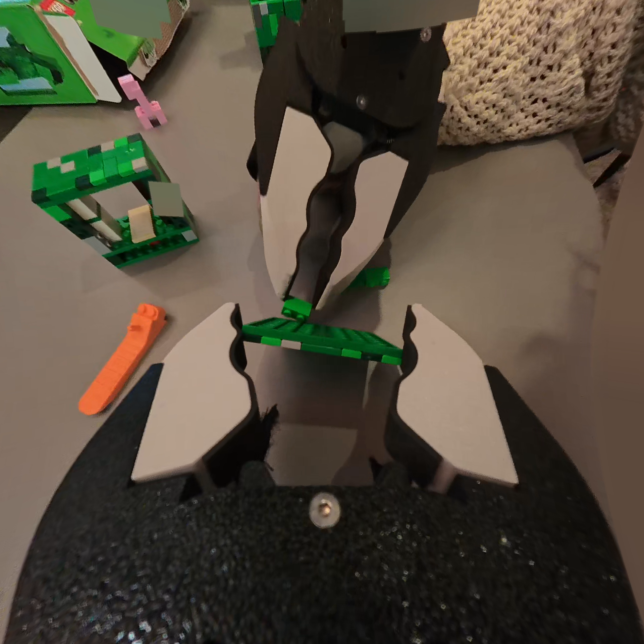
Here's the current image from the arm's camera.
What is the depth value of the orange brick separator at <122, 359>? 17.0 cm
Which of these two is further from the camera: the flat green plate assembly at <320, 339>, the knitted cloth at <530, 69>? The knitted cloth
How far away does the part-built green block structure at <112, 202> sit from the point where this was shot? 23.8 cm
